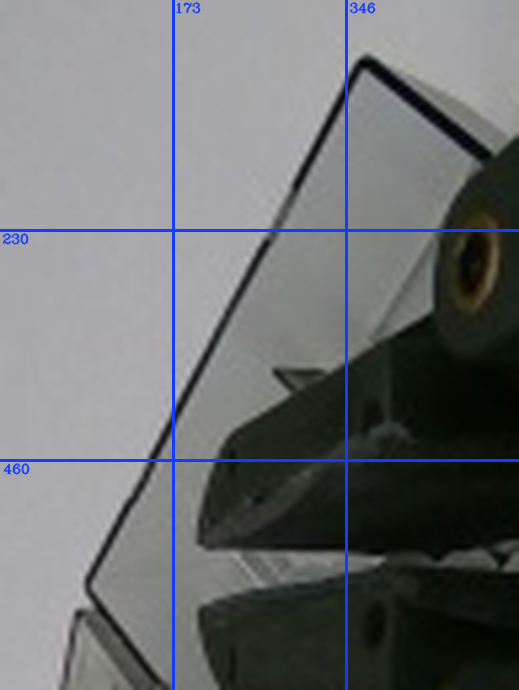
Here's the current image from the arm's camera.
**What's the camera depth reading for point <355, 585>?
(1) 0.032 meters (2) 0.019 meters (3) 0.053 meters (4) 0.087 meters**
4

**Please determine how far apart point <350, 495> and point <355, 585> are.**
0.009 meters

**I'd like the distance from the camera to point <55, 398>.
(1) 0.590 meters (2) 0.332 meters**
2

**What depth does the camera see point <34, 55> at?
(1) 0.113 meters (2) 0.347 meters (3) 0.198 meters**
2

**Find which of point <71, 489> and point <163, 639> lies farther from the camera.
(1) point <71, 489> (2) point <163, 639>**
1

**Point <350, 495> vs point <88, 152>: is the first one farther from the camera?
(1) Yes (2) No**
2

